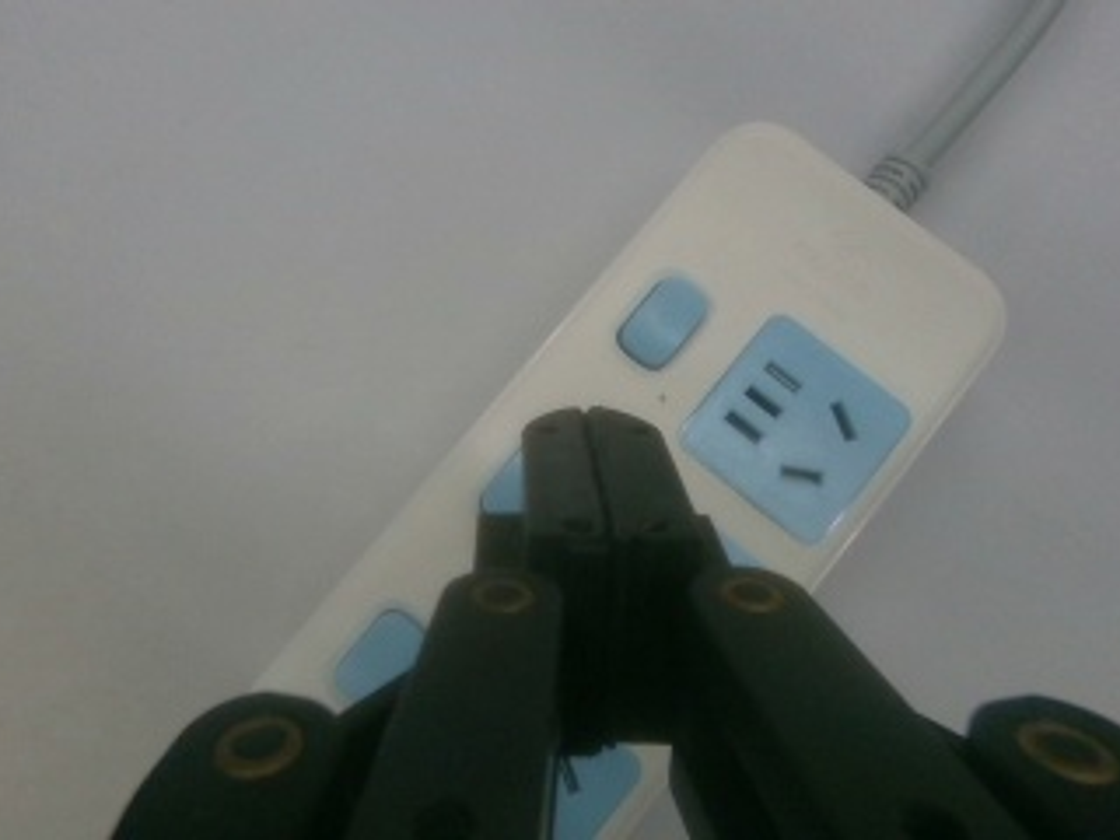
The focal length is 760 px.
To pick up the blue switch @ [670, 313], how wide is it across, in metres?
0.011 metres
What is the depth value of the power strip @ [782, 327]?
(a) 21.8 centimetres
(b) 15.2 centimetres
(b) 15.2 centimetres
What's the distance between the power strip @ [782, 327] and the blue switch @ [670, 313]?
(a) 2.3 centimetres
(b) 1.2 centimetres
(a) 2.3 centimetres
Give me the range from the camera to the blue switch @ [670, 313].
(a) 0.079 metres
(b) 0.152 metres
(b) 0.152 metres
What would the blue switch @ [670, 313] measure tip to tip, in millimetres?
20 millimetres
